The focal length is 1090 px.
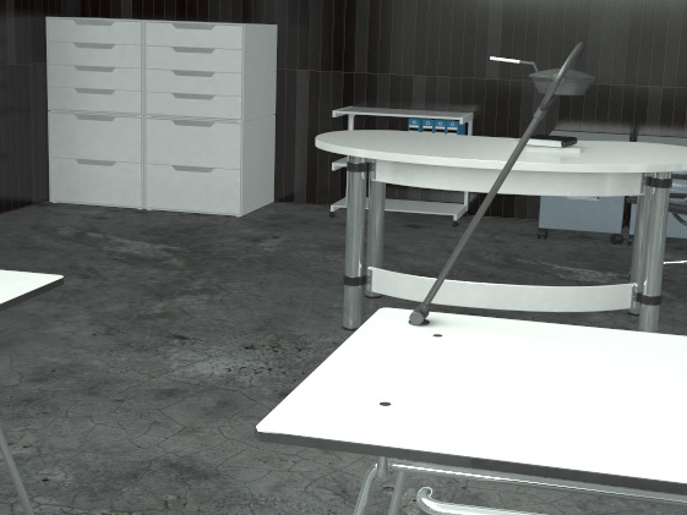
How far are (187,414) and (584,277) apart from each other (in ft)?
8.36

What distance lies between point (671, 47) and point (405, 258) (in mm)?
2179

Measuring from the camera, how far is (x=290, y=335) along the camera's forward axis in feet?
14.0

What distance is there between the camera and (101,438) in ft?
10.6

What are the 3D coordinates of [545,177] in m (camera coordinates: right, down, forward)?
(0.74, -0.29, 3.91)

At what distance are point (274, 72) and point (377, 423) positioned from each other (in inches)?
222

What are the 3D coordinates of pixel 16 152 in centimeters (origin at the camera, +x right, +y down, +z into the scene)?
(-196, -64, 666)

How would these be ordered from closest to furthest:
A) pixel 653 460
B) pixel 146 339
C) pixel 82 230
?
pixel 653 460 → pixel 146 339 → pixel 82 230

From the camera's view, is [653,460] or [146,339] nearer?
[653,460]

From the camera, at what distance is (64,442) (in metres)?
3.20

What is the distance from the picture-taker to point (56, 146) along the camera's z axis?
691cm

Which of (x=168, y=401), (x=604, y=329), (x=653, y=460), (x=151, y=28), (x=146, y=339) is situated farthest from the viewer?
(x=151, y=28)

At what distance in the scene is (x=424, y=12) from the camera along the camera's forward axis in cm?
669

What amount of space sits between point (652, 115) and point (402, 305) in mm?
2581

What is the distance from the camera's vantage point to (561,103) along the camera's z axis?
259 inches

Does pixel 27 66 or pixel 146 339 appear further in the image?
pixel 27 66

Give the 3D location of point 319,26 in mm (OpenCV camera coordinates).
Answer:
(-157, -1479, 6892)

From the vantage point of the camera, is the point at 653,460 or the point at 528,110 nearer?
the point at 653,460

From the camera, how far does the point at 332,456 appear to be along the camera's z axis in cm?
312

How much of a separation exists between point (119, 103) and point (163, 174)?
51 cm

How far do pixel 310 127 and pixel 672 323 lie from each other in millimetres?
3201

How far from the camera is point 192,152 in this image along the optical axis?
6.67 metres

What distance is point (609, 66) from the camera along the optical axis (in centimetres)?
645
